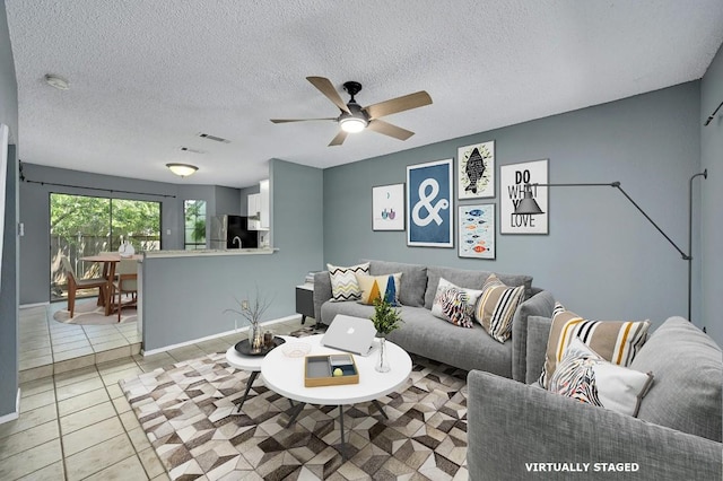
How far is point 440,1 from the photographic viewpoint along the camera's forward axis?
5.15ft

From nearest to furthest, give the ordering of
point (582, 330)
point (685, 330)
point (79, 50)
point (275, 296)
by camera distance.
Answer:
point (685, 330)
point (582, 330)
point (79, 50)
point (275, 296)

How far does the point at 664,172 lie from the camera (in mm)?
2529

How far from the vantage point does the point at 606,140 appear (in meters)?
2.79

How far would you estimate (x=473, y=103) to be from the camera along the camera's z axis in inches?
109

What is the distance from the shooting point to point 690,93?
2400mm

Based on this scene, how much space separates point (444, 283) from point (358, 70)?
2130 millimetres

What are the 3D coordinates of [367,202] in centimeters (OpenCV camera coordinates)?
(10, -60, 475)

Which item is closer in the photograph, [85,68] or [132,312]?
[85,68]

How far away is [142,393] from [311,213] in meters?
3.36

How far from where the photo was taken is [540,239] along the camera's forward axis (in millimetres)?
3170

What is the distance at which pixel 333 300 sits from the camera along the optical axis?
3.72 metres

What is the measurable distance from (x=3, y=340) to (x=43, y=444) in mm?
820

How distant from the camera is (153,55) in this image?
2012 millimetres

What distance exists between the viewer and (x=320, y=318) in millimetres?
3812

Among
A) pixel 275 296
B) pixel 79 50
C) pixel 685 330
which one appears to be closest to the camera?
pixel 685 330

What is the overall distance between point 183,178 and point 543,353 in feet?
22.5

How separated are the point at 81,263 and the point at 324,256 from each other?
4.64m

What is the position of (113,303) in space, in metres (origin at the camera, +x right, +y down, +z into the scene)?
(-3.74, 0.94, 4.51)

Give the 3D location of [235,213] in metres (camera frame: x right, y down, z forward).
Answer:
(-3.11, -0.65, 7.39)

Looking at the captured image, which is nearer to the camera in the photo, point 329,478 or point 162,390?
point 329,478

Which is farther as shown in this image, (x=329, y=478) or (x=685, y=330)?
(x=329, y=478)

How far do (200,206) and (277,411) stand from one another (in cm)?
610
